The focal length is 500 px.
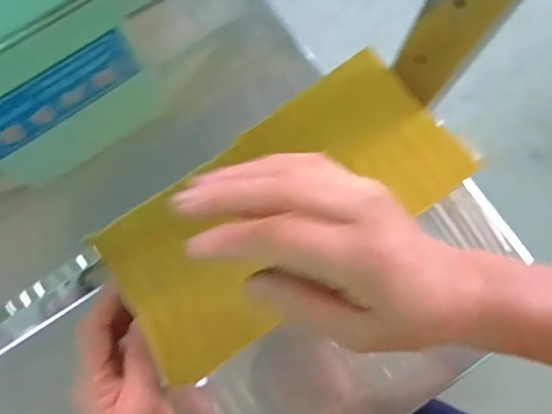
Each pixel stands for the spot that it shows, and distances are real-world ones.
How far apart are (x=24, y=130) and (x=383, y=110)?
0.52 metres

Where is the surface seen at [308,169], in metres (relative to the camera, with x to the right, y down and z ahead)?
(0.016, -0.019, 0.255)

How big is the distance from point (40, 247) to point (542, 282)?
1038 mm

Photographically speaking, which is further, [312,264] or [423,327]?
[423,327]

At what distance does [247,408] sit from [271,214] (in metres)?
0.55

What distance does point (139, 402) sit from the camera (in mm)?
324

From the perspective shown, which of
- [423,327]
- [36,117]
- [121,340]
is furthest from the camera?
[36,117]

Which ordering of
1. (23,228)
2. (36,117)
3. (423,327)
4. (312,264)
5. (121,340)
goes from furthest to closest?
(23,228) → (36,117) → (121,340) → (423,327) → (312,264)

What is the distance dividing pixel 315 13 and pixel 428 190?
1.17m

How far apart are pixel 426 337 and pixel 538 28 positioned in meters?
1.40

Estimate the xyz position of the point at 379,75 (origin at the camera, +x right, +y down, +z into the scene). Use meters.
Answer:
(0.072, -0.091, 0.351)

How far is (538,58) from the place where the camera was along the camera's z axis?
139.2 cm

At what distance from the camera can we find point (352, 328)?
9.40 inches

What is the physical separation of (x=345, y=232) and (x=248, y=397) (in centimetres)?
55.0

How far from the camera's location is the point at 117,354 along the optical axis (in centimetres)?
33.9

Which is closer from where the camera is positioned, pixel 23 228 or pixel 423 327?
pixel 423 327

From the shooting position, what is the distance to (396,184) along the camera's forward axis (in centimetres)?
34.4

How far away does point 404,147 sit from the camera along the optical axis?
346 millimetres

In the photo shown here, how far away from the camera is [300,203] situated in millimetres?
235

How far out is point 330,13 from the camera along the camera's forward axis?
1366 mm

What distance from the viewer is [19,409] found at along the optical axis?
507 mm

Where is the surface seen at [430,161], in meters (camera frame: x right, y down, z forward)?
(0.105, -0.031, 0.347)

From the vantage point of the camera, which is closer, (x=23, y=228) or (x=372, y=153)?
(x=372, y=153)
